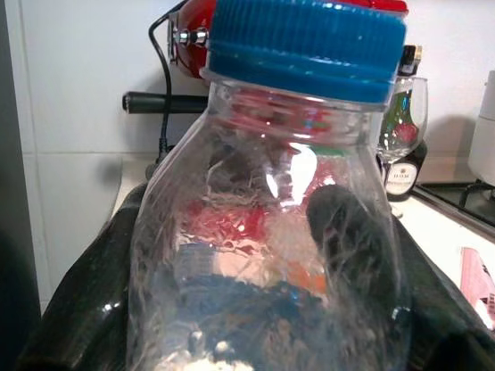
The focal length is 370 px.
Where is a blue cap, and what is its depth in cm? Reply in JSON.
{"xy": [293, 43], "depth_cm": 5.9}
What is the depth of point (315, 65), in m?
0.06
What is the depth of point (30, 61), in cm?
54.7
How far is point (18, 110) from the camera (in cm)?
55.3
